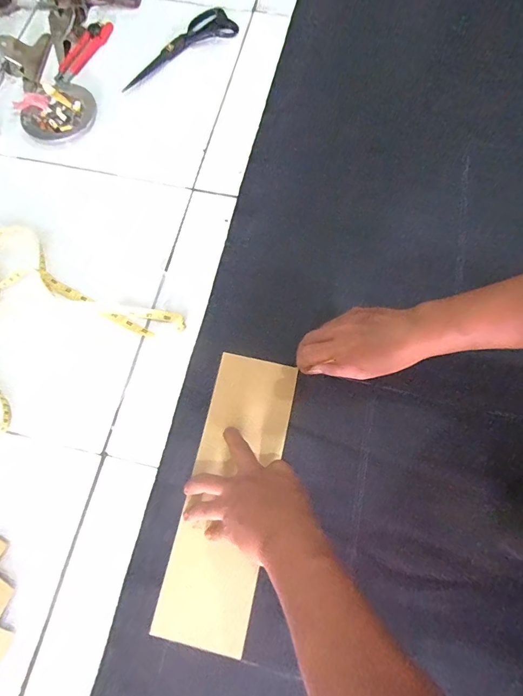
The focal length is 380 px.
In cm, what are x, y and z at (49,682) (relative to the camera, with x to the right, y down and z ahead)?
(-21.8, 34.4, 38.8)

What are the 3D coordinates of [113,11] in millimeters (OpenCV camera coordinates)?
(-261, -595, 665)

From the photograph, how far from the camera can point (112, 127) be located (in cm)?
59.8

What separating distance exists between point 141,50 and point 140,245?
0.385m

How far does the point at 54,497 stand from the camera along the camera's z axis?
0.445 m

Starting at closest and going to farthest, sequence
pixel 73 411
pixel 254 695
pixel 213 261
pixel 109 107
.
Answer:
pixel 254 695, pixel 73 411, pixel 213 261, pixel 109 107

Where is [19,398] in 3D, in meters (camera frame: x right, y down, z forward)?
(-0.304, 0.064, 0.475)

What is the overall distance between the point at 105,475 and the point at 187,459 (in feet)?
0.327

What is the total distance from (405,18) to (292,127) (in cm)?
18.0

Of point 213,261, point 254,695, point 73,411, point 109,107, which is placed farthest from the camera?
point 109,107

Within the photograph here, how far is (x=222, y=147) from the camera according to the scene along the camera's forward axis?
1.958 ft

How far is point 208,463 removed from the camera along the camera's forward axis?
0.448m

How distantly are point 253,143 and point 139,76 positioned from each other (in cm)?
23.5

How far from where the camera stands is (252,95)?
62.3 centimetres

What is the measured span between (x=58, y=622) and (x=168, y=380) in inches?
11.16

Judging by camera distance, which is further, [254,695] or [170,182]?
[170,182]

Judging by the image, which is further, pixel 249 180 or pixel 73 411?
pixel 249 180

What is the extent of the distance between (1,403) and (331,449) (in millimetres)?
412

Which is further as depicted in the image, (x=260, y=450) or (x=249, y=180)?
(x=249, y=180)

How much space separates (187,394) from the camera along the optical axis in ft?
1.577

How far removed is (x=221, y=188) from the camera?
570mm

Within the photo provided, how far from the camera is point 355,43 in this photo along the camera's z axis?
48.9 centimetres

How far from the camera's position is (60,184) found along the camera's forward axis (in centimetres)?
56.6
